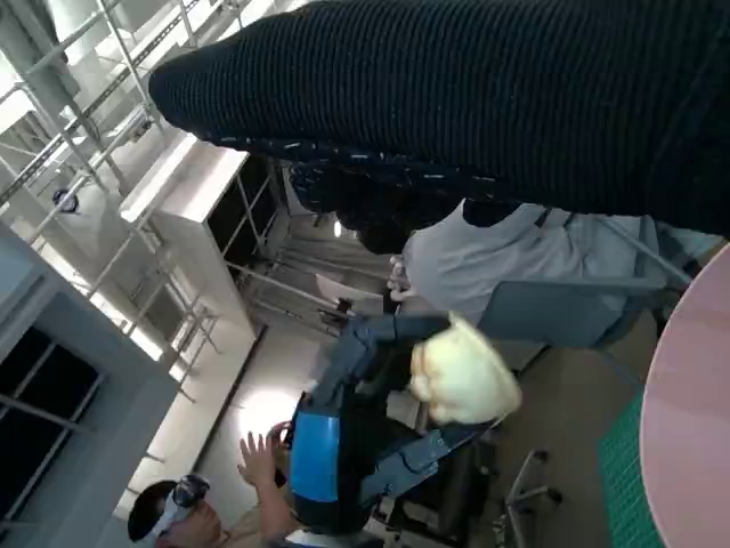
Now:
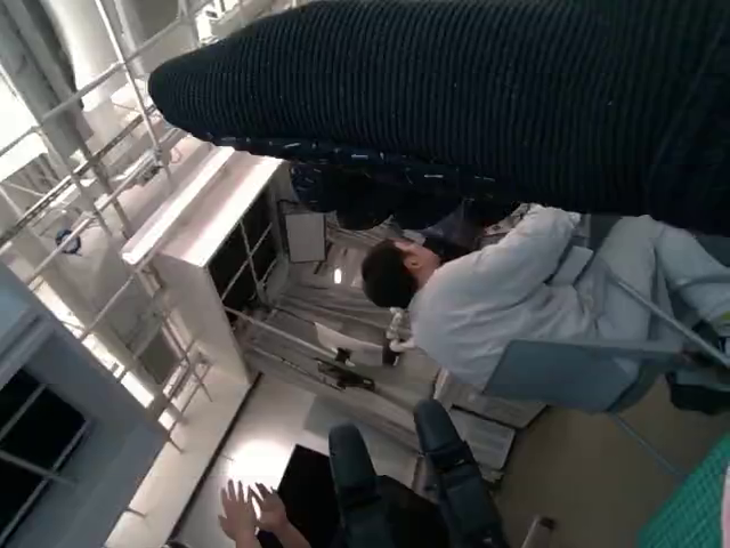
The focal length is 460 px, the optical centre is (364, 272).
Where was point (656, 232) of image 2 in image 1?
hidden
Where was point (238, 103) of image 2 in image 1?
on the gripper
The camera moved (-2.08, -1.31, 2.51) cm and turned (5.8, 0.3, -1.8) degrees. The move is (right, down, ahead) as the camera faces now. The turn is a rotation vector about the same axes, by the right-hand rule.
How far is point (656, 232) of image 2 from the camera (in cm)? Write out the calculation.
In image 1: hidden, so can't triangulate
Depth ~ 101.9 cm
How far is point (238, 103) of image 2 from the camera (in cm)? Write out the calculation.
In image 1: it moves with the camera, so can't triangulate
Depth ~ 7.5 cm
